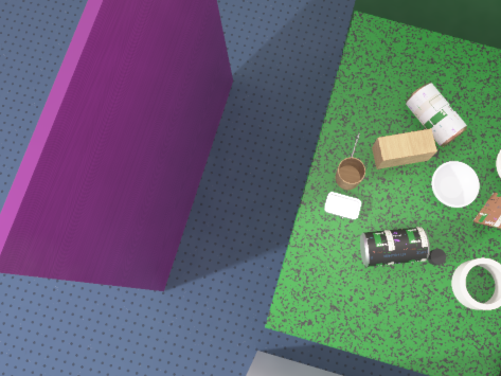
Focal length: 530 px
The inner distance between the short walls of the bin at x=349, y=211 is 6.2 cm.
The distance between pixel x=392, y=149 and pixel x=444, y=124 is 12.0 cm.
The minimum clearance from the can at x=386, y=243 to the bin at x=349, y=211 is 3.5 cm.
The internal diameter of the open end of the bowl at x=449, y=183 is 8.7 cm.
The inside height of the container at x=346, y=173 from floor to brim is 5.4 cm.
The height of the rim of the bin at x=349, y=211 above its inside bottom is 1.2 cm.
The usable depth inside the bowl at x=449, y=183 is 2.9 cm.
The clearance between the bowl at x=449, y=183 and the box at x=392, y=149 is 2.5 cm.
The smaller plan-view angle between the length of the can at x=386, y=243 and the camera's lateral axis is 5 deg.
